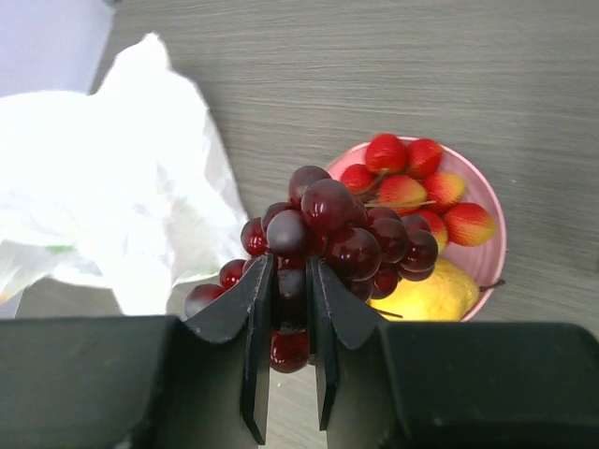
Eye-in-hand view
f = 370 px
Q: please estimate depth for the pink plate @ 488,260
A) 32 centimetres
B) 23 centimetres
A: A
Q: please estimate depth for the surface at 416,250
A) 16 centimetres
B) 5 centimetres
C) 11 centimetres
D) 8 centimetres
A: A
Q: please estimate depth for the surface at 7,215
A) 57 centimetres
B) 105 centimetres
C) 31 centimetres
A: C
Q: please estimate depth for the surface at 316,113
A) 25 centimetres
B) 44 centimetres
A: B
Q: please estimate depth for the surface at 575,115
A) 32 centimetres
B) 22 centimetres
A: A
